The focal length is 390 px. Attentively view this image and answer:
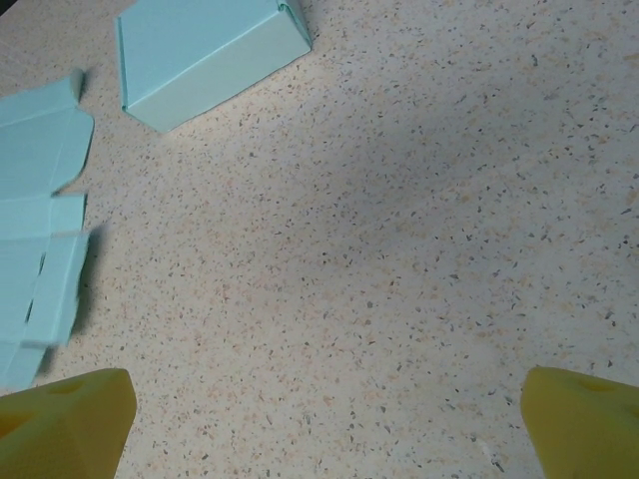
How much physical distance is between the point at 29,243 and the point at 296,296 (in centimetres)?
30.9

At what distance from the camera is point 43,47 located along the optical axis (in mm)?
464

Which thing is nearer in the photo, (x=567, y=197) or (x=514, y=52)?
(x=567, y=197)

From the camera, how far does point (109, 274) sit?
12.93 inches

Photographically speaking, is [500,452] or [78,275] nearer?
[500,452]

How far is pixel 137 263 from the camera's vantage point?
317mm

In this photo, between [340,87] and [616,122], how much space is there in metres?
0.163

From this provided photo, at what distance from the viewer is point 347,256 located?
242 millimetres

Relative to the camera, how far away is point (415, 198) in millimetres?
233

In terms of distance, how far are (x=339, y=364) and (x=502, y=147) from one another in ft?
0.509

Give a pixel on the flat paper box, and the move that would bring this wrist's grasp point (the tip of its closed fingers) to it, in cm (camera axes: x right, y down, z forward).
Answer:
[40,249], offset (-27.4, -2.8, 28.4)

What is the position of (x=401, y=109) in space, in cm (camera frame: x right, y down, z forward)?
(5.2, -8.6, 24.9)

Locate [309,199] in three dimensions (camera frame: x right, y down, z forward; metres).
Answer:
(-0.008, -0.030, 0.263)

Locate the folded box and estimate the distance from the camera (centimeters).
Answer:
[205, 51], 27.7 centimeters

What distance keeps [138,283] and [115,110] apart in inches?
7.18

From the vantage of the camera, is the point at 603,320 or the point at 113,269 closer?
the point at 603,320

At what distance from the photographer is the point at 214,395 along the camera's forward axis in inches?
10.23

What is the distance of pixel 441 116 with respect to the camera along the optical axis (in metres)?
0.237

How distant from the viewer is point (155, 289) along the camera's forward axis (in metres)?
0.303
